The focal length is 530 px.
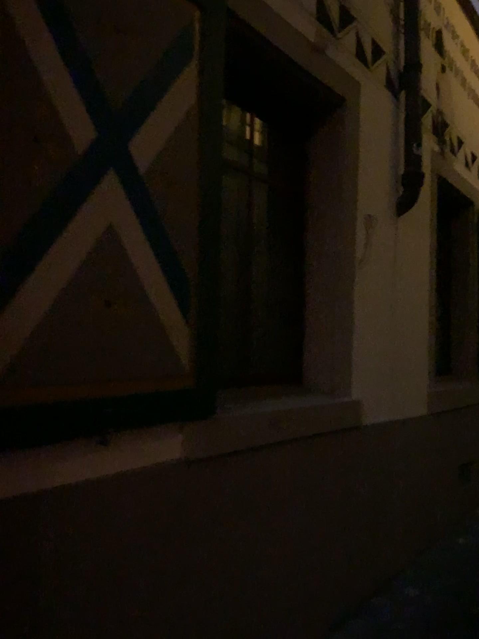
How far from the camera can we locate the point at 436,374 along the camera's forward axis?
4414 mm

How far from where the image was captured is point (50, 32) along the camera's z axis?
4.46 ft

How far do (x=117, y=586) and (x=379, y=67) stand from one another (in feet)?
9.58

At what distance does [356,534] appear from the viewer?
8.93 feet

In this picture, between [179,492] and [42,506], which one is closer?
[42,506]

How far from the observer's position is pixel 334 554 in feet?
8.31

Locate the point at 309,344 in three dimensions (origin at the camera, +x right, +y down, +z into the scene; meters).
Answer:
(0.36, 0.16, 2.71)

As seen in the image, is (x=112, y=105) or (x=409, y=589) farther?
(x=409, y=589)

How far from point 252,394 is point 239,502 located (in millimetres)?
480

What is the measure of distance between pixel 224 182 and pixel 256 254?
15.7 inches

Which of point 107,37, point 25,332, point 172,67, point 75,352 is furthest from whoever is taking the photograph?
point 172,67

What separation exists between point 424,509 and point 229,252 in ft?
7.59

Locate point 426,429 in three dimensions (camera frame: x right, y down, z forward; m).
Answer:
(1.26, 0.78, 3.56)

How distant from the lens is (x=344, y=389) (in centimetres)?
269

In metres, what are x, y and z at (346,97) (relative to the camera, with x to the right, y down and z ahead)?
(0.56, -1.11, 2.75)

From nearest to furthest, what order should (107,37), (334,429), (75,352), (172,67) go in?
(75,352) → (107,37) → (172,67) → (334,429)

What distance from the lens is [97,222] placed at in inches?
57.8

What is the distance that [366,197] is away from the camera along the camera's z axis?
2955mm

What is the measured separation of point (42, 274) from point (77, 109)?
46 centimetres

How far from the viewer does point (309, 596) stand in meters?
2.35

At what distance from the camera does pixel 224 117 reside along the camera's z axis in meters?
2.69

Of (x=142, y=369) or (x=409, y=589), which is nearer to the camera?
(x=142, y=369)

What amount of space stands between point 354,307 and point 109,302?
1.64m
